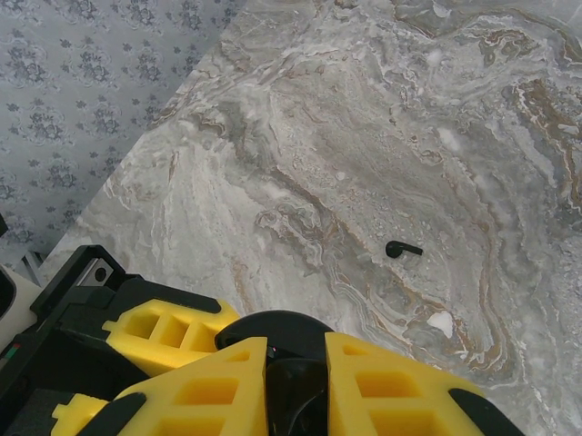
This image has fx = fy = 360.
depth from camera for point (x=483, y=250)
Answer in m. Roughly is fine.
Its depth is about 0.30 meters.
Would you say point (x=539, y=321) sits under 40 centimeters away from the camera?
yes
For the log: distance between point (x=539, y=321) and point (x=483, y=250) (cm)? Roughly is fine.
~7 centimeters
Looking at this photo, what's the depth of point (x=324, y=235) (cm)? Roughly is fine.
I'd say 37 centimeters.
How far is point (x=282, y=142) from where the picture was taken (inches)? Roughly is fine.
Close to 17 inches.
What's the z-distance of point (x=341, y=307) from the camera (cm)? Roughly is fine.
Looks like 33 centimeters.
